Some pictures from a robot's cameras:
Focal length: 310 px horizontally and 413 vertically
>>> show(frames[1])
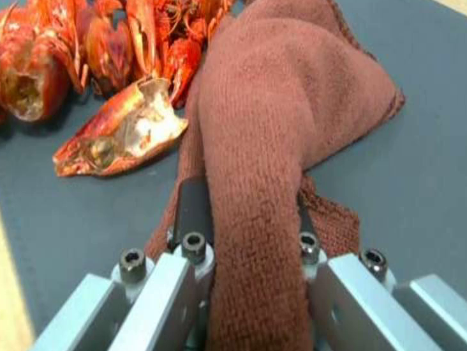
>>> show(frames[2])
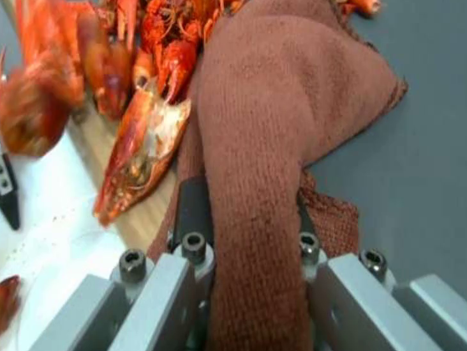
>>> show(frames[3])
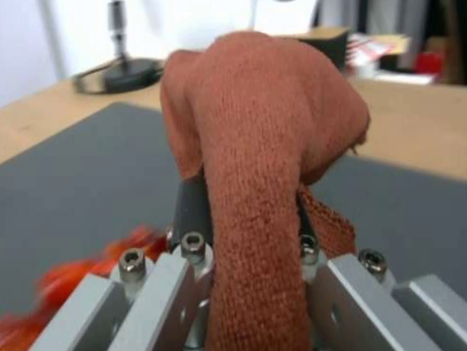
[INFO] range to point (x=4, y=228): 0.36 meters
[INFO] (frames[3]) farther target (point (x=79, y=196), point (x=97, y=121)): point (x=97, y=121)
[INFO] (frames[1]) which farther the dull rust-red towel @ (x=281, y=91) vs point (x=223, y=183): the dull rust-red towel @ (x=281, y=91)
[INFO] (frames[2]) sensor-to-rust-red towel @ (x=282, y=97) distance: 0.11 meters
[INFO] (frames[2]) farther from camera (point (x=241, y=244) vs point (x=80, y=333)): point (x=241, y=244)
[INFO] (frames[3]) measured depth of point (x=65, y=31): 1.16 meters
